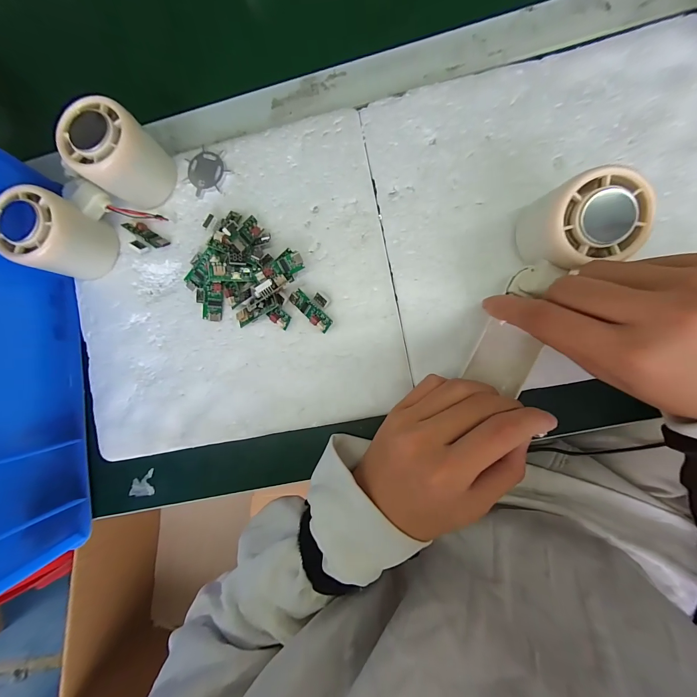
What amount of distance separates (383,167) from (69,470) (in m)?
0.37

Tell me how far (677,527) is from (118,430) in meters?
0.54

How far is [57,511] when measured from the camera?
25.3 cm

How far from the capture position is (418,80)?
0.26m

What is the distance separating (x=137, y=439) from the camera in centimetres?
26.7

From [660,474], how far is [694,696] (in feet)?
0.75

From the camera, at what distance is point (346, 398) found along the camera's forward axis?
0.25 meters

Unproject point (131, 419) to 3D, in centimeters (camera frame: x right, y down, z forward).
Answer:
(-18.5, 6.1, 26.8)

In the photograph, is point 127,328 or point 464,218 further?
point 127,328

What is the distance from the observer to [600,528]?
0.31 m

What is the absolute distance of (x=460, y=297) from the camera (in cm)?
24.1

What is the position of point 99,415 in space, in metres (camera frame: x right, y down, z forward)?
(-0.215, 0.058, 0.271)

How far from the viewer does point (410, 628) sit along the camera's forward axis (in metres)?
0.20

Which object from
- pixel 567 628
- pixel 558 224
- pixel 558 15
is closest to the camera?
pixel 558 224

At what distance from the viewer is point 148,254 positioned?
0.27m

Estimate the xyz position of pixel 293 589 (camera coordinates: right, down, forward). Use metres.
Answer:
(-0.039, 0.172, 0.223)

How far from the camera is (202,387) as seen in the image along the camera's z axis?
0.26m

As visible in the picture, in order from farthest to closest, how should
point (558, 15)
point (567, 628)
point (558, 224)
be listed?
point (558, 15) > point (567, 628) > point (558, 224)

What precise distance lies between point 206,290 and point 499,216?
9.24 inches

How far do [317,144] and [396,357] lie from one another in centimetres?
18.5

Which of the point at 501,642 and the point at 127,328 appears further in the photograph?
the point at 127,328

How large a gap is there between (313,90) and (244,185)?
10.3 cm
